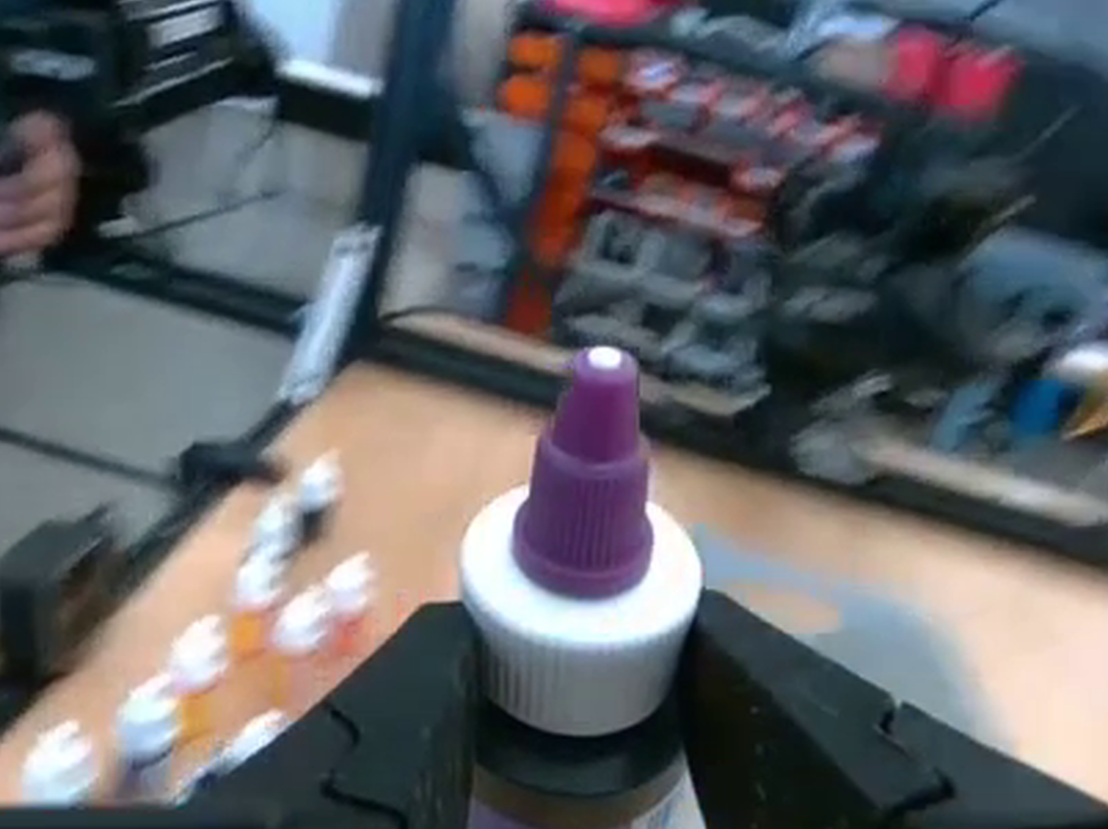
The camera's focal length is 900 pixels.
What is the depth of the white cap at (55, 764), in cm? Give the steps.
Physical size ≈ 2.1 cm
Endpoints: (23, 764), (95, 764)
Size in the image = 95 − 23 = 72 px
Distance = focal length × physical size / size in the image = 900 × 2.1 / 72 = 26.2 cm
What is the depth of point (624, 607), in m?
0.095
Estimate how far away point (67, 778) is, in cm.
27.4
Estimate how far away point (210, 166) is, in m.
4.546
